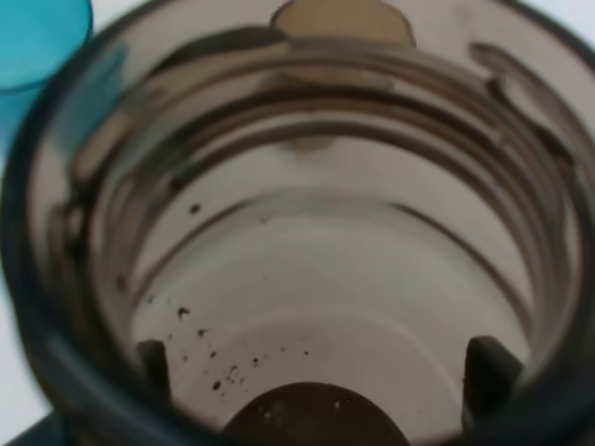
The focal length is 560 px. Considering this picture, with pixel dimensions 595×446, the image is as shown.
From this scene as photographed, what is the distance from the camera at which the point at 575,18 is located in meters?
0.43

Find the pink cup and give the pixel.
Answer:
[342, 18]

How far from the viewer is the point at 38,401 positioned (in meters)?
0.27
